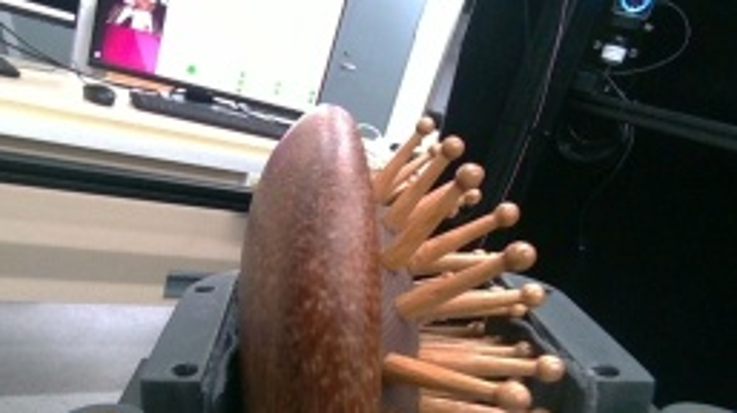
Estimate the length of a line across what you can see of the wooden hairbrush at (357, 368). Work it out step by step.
Real span ~ 4.4 cm
Edges: (242, 368), (563, 368)
Span in pixels = 563 - 242 = 321 px
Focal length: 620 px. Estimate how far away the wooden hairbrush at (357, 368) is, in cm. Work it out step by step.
Distance from the camera = focal length * real span / span in pixels = 620 * 4.4 / 321 = 8.5 cm
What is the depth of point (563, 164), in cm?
133.2
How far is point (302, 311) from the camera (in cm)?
7.7
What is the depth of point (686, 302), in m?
1.184
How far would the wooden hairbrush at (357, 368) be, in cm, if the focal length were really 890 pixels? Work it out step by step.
Distance from the camera = focal length * real span / span in pixels = 890 * 4.4 / 321 = 12.2 cm
